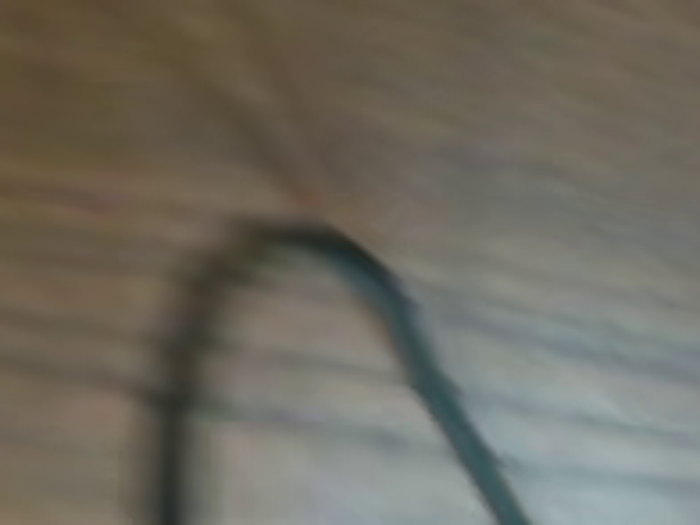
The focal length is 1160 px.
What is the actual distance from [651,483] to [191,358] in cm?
8.3

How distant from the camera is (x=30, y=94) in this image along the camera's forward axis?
14.5 cm

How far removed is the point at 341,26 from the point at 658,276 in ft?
0.212

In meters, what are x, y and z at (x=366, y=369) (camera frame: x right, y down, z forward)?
(0.002, 0.016, 0.172)

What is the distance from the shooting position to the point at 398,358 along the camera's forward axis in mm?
173

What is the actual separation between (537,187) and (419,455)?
0.045m

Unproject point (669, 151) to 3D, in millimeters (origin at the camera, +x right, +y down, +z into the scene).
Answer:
(47, -16, 173)

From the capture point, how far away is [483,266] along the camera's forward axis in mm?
171

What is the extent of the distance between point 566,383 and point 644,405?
0.051 ft

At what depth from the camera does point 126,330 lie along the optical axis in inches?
6.26

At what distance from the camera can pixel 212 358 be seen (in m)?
0.164

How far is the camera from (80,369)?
15.9cm

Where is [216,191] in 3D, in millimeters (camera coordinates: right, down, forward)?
(-18, -9, 156)

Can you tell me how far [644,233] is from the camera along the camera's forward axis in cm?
17.7

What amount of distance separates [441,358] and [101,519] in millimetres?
56

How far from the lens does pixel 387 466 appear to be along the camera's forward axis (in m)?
0.179

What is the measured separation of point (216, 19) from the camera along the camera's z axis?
0.149 meters

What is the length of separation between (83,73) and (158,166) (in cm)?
1.5
